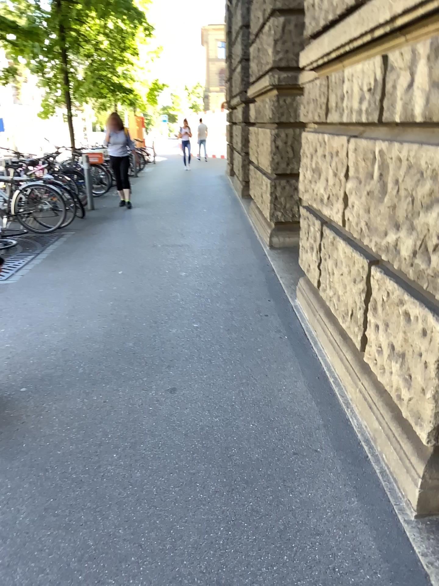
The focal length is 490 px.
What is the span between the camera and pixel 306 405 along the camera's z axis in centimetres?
244

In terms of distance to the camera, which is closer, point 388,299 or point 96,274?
point 388,299

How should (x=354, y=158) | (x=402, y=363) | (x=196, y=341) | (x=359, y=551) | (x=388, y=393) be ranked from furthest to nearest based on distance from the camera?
(x=196, y=341) → (x=354, y=158) → (x=388, y=393) → (x=402, y=363) → (x=359, y=551)

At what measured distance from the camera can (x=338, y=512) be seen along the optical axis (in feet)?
5.80

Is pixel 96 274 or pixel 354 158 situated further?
pixel 96 274

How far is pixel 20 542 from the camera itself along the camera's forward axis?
172 centimetres

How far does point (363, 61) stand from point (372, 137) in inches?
12.2

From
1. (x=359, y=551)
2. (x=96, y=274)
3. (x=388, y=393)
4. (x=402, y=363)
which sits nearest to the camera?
(x=359, y=551)

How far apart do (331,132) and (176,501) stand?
6.45 feet

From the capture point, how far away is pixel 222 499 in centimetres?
186

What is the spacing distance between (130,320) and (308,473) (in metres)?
2.00

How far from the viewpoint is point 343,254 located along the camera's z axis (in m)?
2.47

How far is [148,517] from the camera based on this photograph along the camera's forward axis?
179 cm

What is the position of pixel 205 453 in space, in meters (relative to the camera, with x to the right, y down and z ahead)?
(-0.06, 0.71, 2.12)

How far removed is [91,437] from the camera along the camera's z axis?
2271 mm

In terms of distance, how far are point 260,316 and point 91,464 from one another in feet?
5.88

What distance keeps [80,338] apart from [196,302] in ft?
3.24

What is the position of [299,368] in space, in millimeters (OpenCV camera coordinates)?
(453, 442, 2793)

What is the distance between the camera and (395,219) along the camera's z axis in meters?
1.77

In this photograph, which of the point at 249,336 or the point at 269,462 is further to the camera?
the point at 249,336

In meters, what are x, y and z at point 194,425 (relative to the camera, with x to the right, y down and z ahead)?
(-0.12, 0.64, 2.32)

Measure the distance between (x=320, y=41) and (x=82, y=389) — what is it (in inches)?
90.8

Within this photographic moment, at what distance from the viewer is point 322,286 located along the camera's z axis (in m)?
2.99
